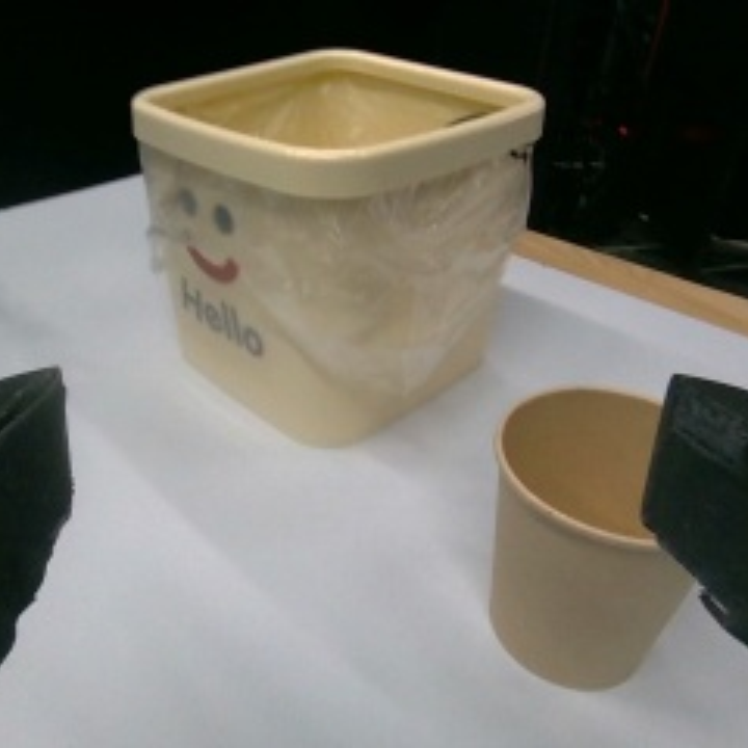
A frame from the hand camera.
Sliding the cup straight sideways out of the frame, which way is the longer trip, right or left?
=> Left
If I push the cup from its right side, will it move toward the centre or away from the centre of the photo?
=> Toward the centre
